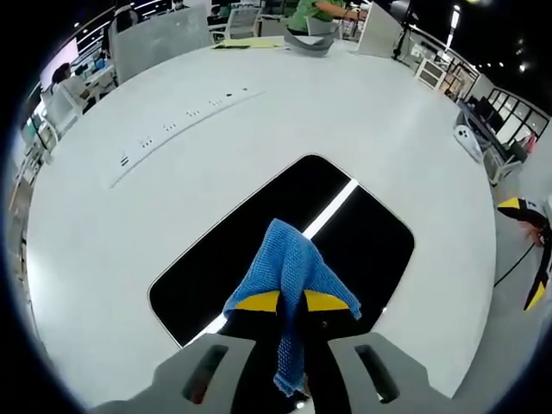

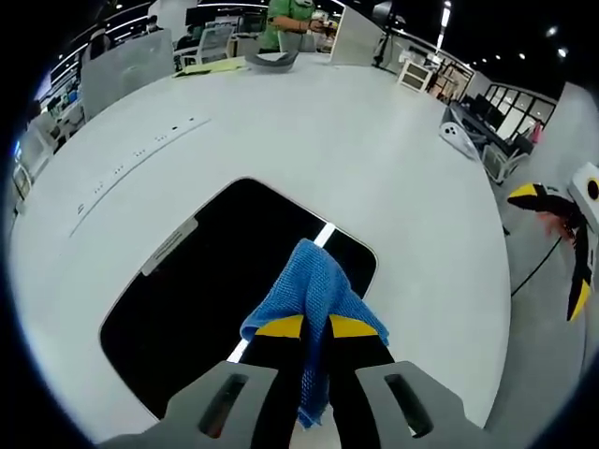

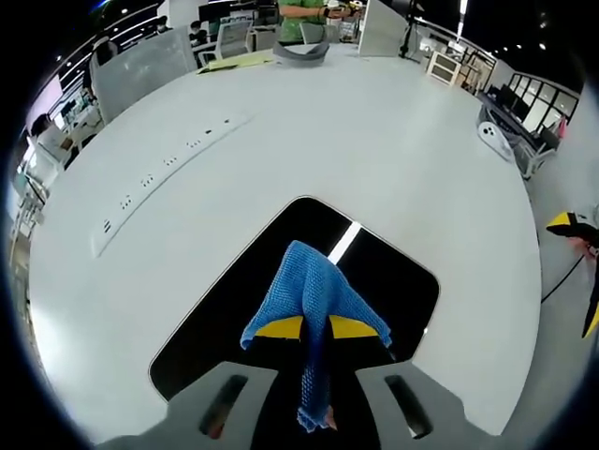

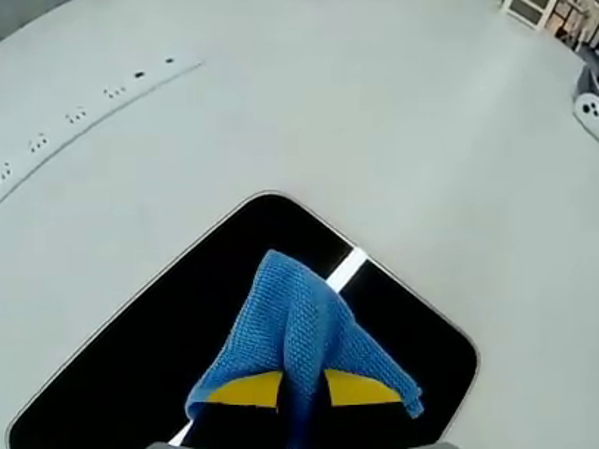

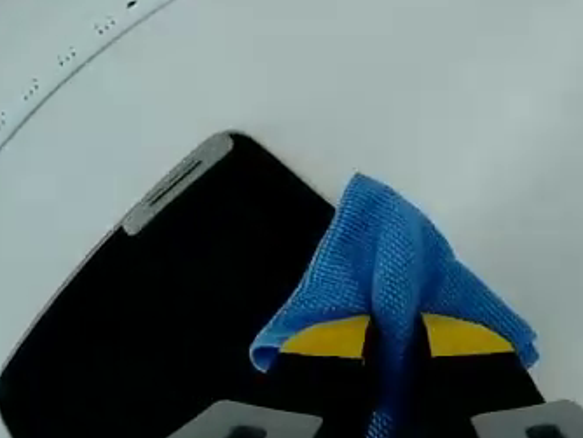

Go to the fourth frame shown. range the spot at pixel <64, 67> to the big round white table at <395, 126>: 38.7 cm
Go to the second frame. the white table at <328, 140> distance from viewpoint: 26.9 cm
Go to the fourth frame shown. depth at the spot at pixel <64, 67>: 26.5 cm
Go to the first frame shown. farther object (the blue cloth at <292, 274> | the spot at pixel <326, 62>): the spot at pixel <326, 62>
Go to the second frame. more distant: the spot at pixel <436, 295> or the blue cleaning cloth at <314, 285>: the spot at pixel <436, 295>
